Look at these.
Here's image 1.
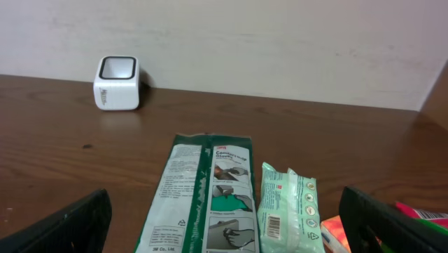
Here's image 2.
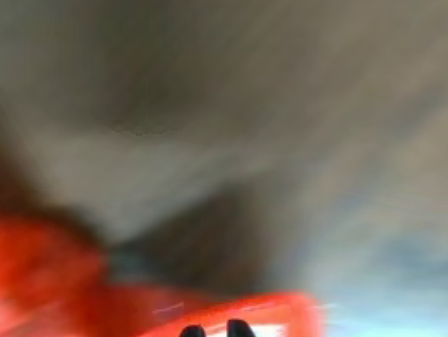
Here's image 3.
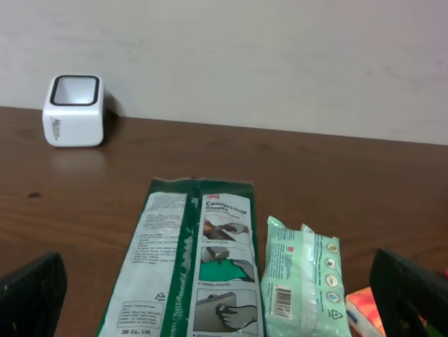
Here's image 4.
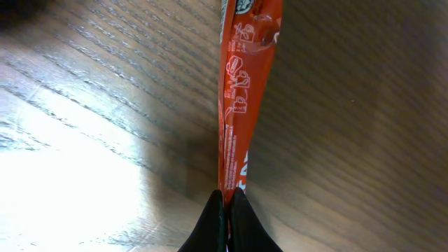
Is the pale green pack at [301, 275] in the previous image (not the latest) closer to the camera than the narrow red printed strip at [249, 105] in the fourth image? No.
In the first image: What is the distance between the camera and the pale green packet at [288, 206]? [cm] ~28.4 centimeters.
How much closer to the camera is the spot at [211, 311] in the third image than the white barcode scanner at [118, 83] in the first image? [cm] 21.2 centimeters.
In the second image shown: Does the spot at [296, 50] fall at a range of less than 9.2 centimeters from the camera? No.
